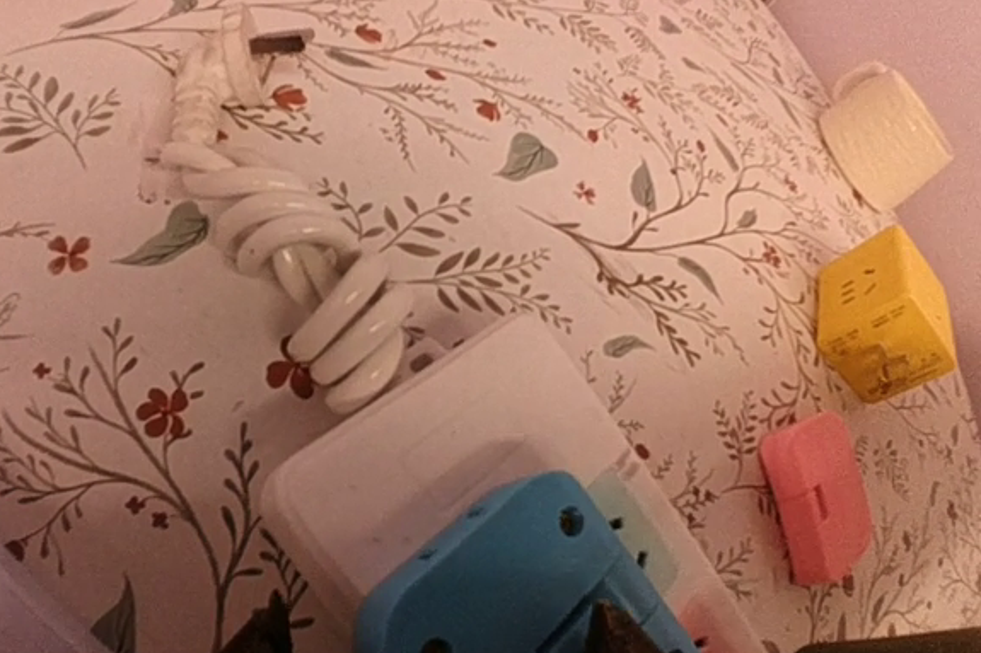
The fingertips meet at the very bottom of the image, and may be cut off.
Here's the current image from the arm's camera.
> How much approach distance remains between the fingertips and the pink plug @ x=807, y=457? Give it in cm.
9.0 centimeters.
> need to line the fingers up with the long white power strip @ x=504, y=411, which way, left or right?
Right.
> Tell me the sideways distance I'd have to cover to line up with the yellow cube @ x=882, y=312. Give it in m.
Right: 0.206 meters.
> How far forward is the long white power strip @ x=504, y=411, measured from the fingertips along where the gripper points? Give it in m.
0.044 meters.
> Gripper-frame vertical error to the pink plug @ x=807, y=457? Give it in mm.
Down: 34 millimeters.
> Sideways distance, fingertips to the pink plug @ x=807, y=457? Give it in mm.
Right: 141 millimeters.
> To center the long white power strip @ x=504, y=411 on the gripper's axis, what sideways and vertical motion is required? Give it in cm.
Right: 1.4 centimeters, up: 2.0 centimeters.
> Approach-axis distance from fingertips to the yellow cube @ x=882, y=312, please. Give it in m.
0.139 meters.
